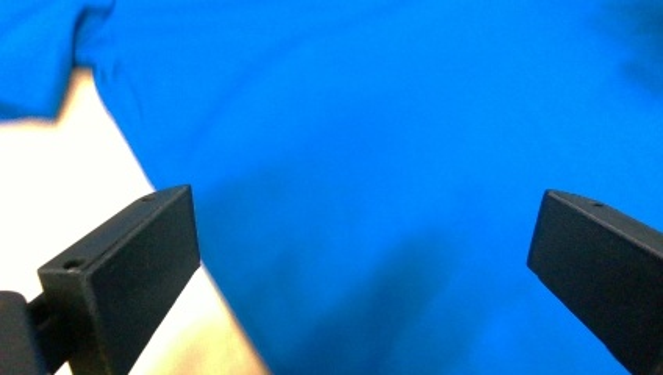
[request] Depth of the spot at pixel (46, 135) from the viewer? Say it as you would aloud.
[reply] Fifteen centimetres.
[request] The spot at pixel (30, 197) — depth? Say it as you would aloud.
[reply] Fourteen centimetres.
[request] Range to the spot at pixel (21, 210)? Say it as you would aloud.
[reply] Fourteen centimetres.
[request] Please compute the straight-line distance between the spot at pixel (16, 225) and the spot at pixel (46, 135). Say it as you would aloud.
[reply] Four centimetres.
[request] Which object, the spot at pixel (659, 197) or the spot at pixel (16, 225), has more distance to the camera?
[reply] The spot at pixel (659, 197).
